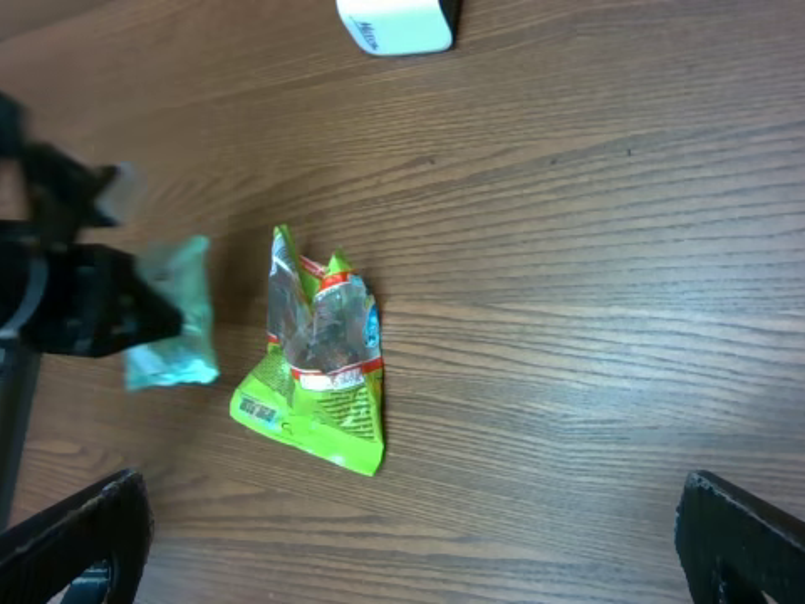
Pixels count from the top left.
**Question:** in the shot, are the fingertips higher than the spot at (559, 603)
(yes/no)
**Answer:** Yes.

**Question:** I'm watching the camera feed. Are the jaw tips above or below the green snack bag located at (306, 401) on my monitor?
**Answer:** Below.

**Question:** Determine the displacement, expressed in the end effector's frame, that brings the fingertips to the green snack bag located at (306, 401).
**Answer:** 3.2 inches to the left, 6.7 inches down and 10.6 inches forward.

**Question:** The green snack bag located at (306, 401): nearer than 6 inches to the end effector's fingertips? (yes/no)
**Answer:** No.

